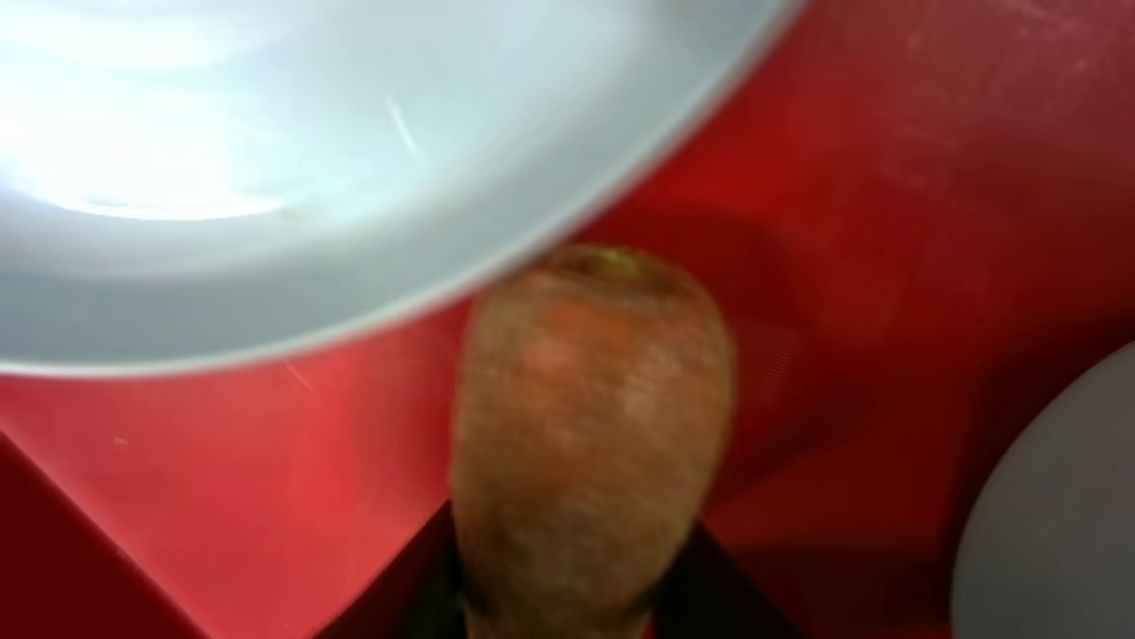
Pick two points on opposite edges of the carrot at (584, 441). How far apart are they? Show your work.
Actual size ≈ 3.4 cm
Endpoints: (454, 441), (726, 441)
Size in the image = 726 - 454 = 272 px
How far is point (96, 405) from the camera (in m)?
0.091
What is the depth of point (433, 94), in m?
0.072
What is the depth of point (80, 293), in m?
0.075
